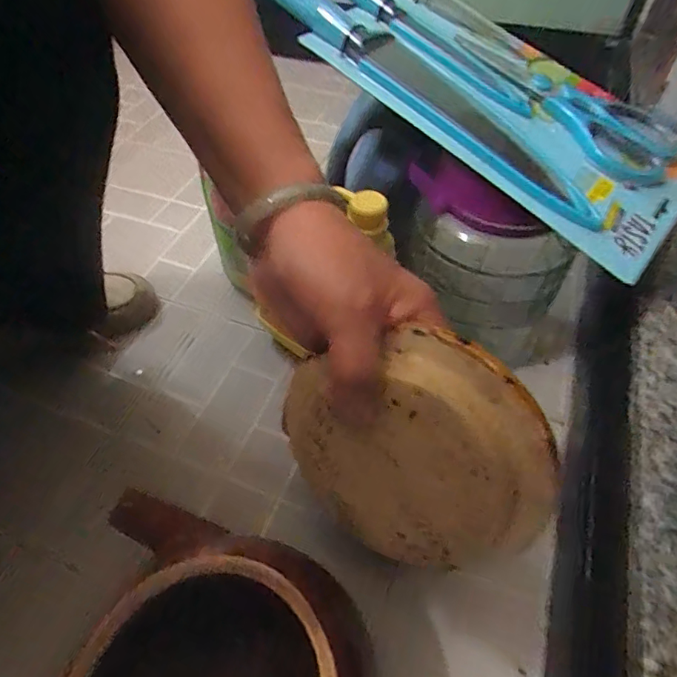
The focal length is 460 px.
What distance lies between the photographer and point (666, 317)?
376mm

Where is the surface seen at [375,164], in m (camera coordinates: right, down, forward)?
(0.040, -0.191, 0.504)

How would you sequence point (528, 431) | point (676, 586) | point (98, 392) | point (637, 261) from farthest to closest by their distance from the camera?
point (98, 392) > point (637, 261) > point (676, 586) > point (528, 431)

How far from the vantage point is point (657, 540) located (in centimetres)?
27.3

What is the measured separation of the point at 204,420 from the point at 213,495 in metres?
0.081

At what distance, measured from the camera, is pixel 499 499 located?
0.672 ft

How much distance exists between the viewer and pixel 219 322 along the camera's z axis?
577 mm

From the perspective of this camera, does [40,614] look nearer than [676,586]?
No

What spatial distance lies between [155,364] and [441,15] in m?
0.476

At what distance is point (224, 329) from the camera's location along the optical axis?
1.866ft

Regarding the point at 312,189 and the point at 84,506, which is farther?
the point at 84,506

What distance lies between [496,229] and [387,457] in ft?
0.786

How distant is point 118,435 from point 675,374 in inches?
19.80

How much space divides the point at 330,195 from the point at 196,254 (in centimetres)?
59.6

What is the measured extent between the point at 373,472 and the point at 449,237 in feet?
0.851

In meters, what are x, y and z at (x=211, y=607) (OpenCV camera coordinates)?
(-0.104, 0.220, 0.378)

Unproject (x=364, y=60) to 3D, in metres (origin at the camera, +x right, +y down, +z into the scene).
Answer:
(0.021, -0.220, 0.362)

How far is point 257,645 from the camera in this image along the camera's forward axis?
365 mm

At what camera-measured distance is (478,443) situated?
0.197 metres

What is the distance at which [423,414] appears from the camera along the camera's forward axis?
20.5 cm

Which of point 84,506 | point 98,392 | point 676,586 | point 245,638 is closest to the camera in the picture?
point 676,586

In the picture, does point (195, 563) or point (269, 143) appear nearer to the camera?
point (269, 143)

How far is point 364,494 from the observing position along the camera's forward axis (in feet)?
0.786
